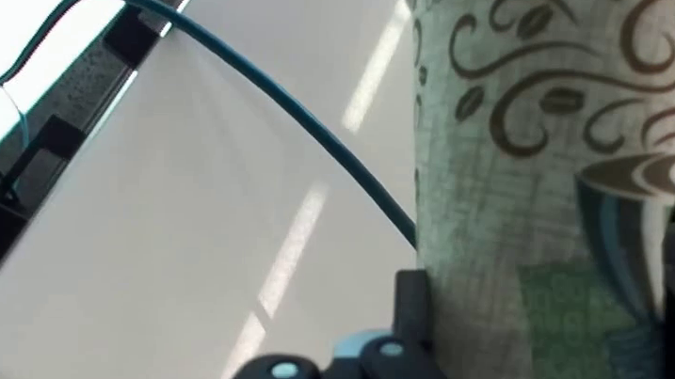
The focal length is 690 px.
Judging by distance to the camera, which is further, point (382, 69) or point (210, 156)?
point (382, 69)

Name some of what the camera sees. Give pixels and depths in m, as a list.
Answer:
- countertop (184, 311): 0.382 m
- cup (550, 124): 0.132 m

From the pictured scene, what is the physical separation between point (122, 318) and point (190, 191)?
8.2cm

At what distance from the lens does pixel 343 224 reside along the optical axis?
1.501 ft

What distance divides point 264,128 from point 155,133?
0.226 feet

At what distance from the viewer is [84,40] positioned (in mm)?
1289

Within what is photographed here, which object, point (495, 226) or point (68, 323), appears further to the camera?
point (68, 323)

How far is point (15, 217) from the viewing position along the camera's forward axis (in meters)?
0.46

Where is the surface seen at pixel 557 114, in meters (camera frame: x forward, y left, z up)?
(0.131, -0.043, 0.015)

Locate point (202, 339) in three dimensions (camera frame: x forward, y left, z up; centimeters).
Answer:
(38.2, 7.3, -8.2)

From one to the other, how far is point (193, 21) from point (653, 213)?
0.36m

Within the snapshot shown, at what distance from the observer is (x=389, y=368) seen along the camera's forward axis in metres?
0.12

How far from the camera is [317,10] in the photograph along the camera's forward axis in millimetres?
499

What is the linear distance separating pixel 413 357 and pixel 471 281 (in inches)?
1.10

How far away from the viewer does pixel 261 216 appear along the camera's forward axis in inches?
16.76

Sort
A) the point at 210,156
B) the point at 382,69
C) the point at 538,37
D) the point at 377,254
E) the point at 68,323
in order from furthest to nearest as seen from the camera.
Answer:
the point at 382,69 > the point at 377,254 > the point at 210,156 > the point at 68,323 > the point at 538,37

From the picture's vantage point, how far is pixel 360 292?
1.471ft

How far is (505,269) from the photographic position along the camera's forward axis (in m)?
0.14
